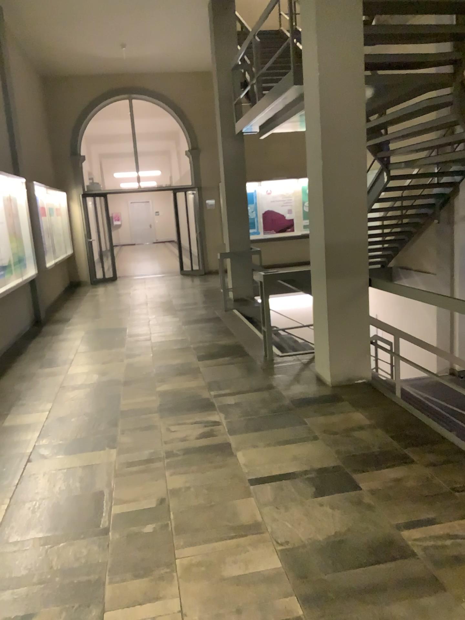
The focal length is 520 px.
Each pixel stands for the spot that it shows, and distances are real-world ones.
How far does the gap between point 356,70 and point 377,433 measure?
2700mm

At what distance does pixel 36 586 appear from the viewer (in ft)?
7.29

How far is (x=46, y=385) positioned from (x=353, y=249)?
10.1 feet

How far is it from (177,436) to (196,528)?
1.09 metres

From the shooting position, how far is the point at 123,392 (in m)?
4.54

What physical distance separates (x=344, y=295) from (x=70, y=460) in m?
2.45

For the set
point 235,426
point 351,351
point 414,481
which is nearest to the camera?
point 414,481

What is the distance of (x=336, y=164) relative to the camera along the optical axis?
412 centimetres

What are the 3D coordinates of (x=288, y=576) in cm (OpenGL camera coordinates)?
(24, -113, -216)

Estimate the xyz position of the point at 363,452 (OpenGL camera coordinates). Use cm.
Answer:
(80, -91, -317)

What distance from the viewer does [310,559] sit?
2252mm

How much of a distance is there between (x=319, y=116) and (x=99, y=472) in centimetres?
301

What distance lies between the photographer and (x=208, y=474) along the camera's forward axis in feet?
9.95

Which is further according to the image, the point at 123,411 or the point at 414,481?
the point at 123,411

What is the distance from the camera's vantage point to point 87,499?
2.86m

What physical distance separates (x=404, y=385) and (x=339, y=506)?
4.93ft

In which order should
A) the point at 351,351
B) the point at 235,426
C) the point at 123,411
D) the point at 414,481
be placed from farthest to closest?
1. the point at 351,351
2. the point at 123,411
3. the point at 235,426
4. the point at 414,481

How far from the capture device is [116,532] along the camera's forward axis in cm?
254

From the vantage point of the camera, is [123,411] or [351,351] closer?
[123,411]

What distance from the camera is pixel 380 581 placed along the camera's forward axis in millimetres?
2100

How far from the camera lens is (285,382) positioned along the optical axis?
445cm

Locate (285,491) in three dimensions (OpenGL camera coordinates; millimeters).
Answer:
(291, -1011, -2795)
